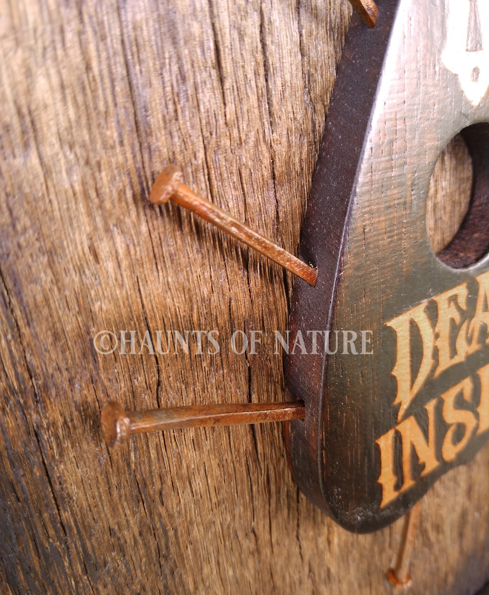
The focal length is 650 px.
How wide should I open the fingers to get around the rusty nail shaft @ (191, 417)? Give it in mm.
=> Approximately 3 millimetres.
